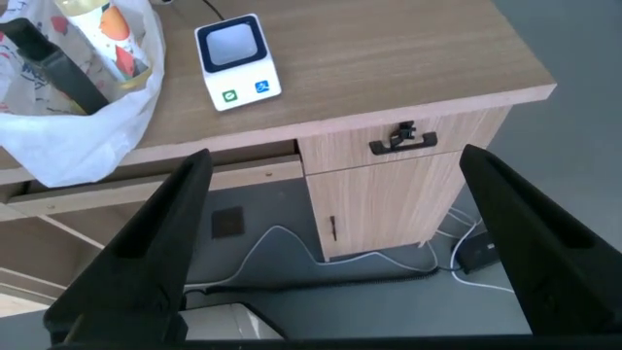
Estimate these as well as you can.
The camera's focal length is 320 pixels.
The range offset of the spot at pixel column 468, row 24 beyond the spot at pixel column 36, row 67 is 4.6 inches.
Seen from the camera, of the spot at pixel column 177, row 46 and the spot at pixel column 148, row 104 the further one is the spot at pixel column 177, row 46.
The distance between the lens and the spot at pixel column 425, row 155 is 22.0 inches.
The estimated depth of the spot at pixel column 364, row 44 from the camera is 20.1 inches.
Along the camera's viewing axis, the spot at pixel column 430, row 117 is 17.7 inches out.
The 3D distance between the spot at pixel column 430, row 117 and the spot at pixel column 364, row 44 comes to 6.4 inches.
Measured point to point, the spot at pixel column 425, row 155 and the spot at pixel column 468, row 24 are 8.7 inches apart.
